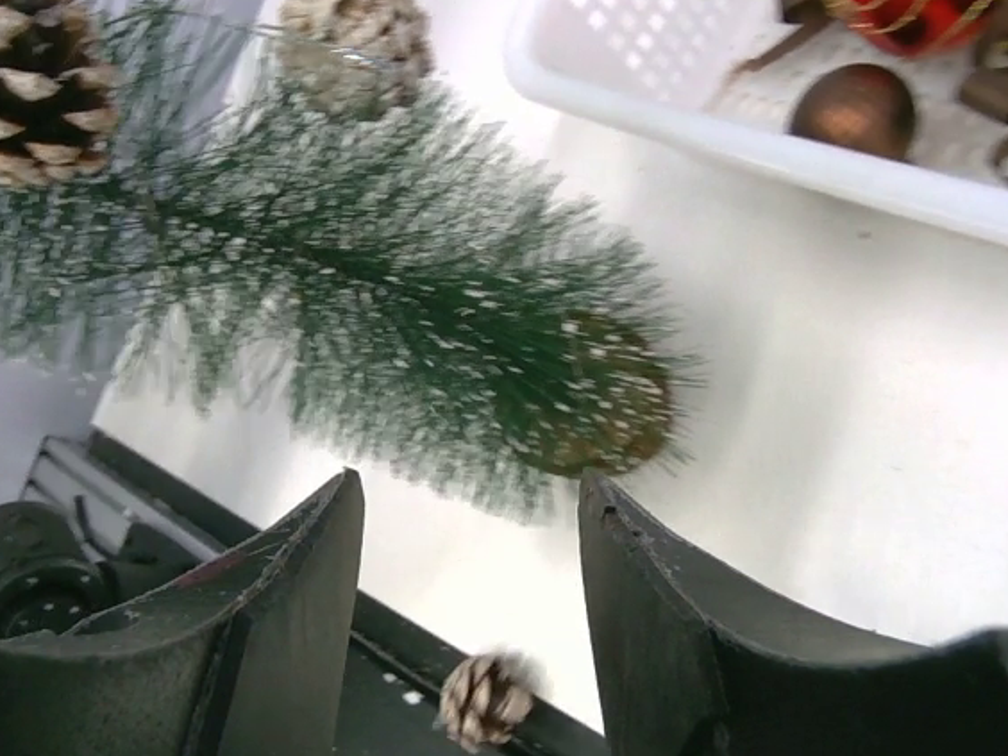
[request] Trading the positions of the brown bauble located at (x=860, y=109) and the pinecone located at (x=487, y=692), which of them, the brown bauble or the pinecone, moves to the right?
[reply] the pinecone
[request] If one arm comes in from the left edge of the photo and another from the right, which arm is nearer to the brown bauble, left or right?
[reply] right
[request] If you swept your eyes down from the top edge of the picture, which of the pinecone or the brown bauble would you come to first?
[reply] the brown bauble
